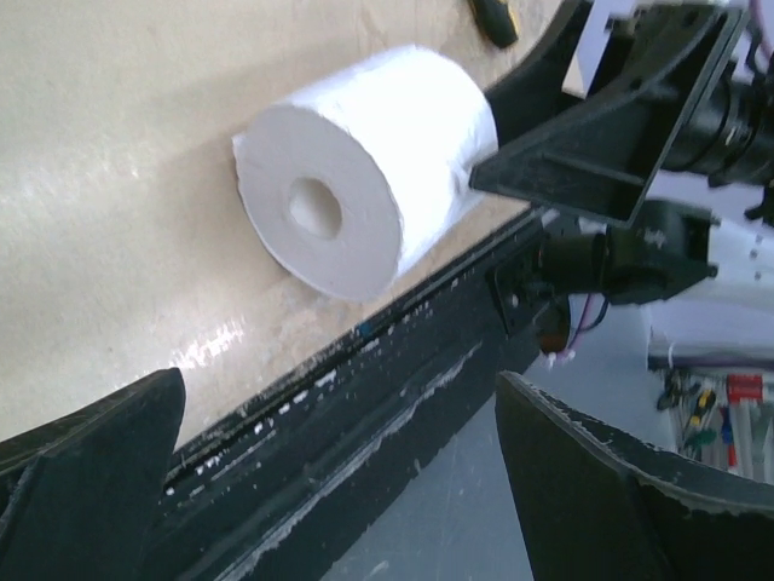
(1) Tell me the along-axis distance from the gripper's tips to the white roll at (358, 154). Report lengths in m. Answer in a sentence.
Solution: The axial distance from the jaws to the white roll at (358, 154) is 0.116 m.
